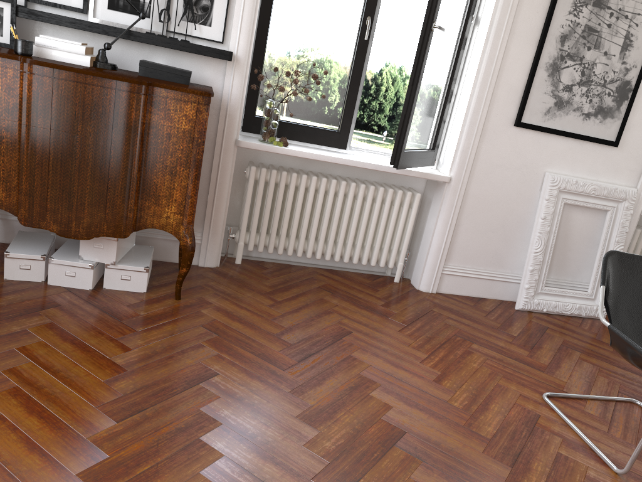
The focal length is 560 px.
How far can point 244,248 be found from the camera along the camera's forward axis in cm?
428

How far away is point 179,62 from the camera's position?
3.42m

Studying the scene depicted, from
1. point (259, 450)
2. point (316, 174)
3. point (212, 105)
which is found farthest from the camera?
point (316, 174)

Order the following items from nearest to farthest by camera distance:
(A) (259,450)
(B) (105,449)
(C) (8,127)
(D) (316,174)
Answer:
(B) (105,449) → (A) (259,450) → (C) (8,127) → (D) (316,174)

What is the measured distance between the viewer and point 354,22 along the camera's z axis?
381cm

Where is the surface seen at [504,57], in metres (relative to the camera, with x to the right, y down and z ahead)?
(1.26, -1.34, 3.81)

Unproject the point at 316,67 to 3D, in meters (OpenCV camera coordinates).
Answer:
(-0.03, -1.29, 3.86)

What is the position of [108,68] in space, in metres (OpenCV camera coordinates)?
(-1.16, -1.01, 3.04)

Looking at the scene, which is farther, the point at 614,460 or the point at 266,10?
the point at 266,10

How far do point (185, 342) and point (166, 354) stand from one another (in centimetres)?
16

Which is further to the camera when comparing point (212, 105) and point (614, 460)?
point (212, 105)

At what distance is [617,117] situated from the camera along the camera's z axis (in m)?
4.12

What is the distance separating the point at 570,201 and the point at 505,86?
105 centimetres

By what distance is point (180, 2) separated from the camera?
328 cm

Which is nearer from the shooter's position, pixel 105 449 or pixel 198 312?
pixel 105 449

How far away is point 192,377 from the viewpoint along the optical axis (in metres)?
2.54

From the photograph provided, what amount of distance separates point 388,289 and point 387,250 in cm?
30

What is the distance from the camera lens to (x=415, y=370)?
9.97ft

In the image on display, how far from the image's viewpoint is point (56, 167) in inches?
111

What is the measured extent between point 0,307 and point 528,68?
3595 mm

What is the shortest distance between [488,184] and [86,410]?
311 cm

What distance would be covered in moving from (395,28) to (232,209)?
12.9ft

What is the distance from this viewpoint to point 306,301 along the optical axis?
3.65 m
